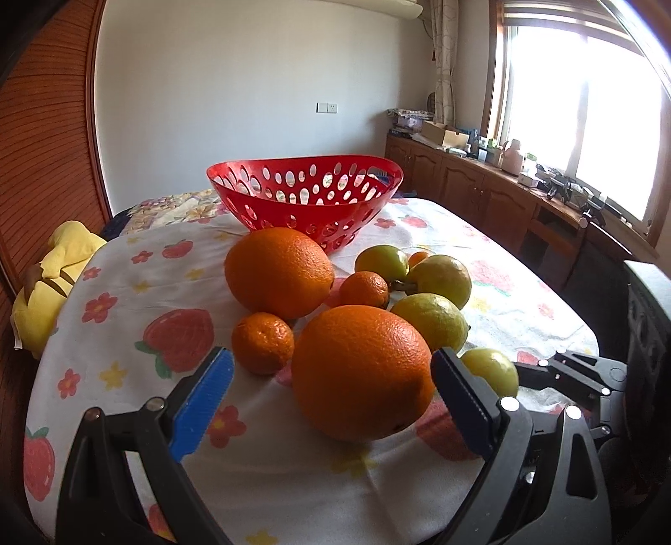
Depth reading at the big orange at (360,370)? (in centimeters) Round it. Spell it out.

eleven centimetres

